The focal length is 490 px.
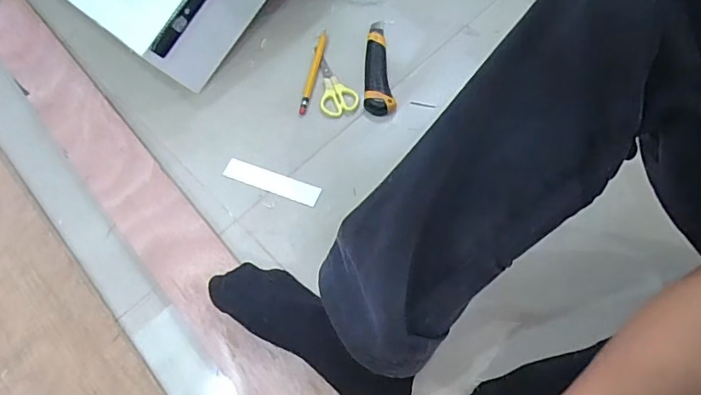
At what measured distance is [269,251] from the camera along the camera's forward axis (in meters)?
0.58

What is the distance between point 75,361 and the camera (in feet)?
1.73

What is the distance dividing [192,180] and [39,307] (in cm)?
22.1

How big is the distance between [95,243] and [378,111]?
38.9cm

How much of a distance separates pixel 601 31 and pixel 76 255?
58.4cm

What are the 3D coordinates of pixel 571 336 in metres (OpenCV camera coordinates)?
(0.231, 0.145, 0.517)

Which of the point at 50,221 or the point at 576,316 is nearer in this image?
the point at 576,316

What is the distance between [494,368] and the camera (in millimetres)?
511

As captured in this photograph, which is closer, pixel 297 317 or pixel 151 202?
pixel 297 317

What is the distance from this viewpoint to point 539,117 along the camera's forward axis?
32.9 cm

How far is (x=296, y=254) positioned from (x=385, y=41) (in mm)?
338

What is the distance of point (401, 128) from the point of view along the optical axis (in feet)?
2.10

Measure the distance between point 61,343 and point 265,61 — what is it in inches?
17.64

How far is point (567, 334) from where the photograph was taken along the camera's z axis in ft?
1.70

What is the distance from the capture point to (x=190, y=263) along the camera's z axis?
565mm

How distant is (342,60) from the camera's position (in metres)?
0.71

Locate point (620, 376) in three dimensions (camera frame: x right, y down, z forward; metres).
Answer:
(0.172, 0.114, 0.315)

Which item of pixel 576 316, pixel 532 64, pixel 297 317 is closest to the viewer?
pixel 532 64

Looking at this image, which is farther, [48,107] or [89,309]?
[48,107]

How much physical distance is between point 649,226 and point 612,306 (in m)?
0.11

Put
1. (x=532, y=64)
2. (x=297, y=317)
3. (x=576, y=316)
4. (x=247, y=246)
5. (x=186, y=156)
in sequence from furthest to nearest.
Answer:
1. (x=186, y=156)
2. (x=247, y=246)
3. (x=576, y=316)
4. (x=297, y=317)
5. (x=532, y=64)

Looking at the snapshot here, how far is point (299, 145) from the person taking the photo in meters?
0.65

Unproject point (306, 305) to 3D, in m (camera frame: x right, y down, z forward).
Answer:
(-0.042, 0.104, 0.478)
